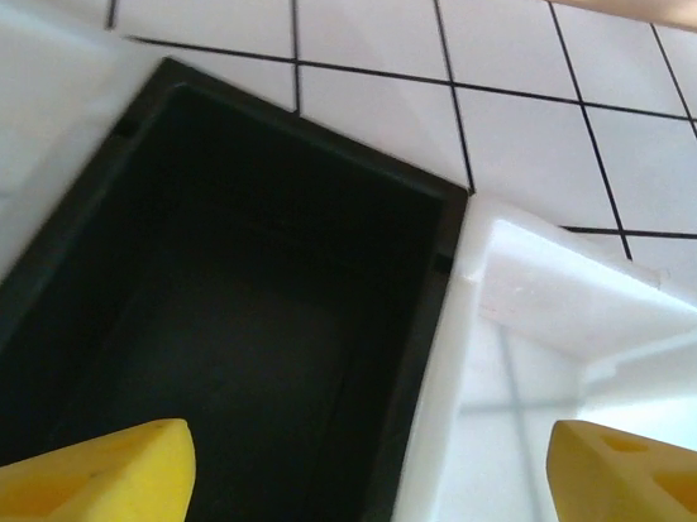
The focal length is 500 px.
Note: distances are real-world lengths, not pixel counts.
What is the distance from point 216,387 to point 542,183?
0.726 feet

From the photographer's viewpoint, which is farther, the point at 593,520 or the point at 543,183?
the point at 543,183

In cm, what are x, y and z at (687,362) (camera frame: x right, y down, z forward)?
(14.3, 4.3, 20.4)

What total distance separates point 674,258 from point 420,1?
0.780ft

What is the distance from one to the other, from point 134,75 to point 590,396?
248 mm

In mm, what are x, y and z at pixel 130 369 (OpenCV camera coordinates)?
(-87, 44, 202)

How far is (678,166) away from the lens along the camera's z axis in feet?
1.12

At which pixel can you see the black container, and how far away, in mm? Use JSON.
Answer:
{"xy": [213, 297], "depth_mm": 222}

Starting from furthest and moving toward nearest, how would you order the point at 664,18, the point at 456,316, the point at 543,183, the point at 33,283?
the point at 664,18 → the point at 543,183 → the point at 456,316 → the point at 33,283

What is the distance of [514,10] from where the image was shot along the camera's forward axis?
363mm

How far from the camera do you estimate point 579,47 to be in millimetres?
366

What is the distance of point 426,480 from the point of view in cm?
14.1

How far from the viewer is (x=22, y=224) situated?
0.14 meters

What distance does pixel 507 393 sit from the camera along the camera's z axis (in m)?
0.24

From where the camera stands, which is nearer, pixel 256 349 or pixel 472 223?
pixel 472 223

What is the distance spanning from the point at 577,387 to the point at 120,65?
0.813 ft

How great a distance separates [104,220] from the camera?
156mm

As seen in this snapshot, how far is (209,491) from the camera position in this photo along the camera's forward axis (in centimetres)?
19.2
